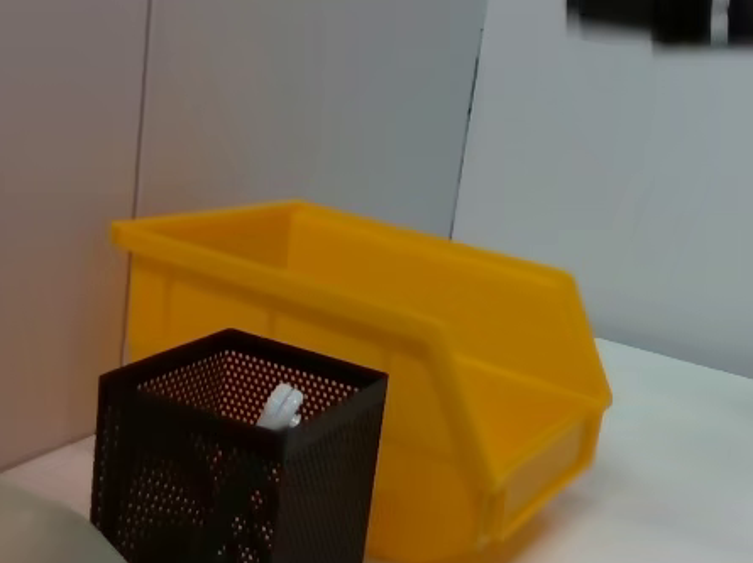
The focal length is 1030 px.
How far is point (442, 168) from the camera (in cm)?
85.8
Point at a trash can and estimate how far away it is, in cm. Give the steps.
Pixel: (239, 518)
Opposite edges: (94, 487), (369, 508)
Size in pixels = sqrt((369 - 94)^2 + (508 - 487)^2) = 276 px
Actual size ≈ 9.6 cm
Depth = focal length * actual size / size in pixels = 1030 * 9.6 / 276 = 35.8 cm
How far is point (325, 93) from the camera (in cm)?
66.6
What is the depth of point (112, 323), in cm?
53.3
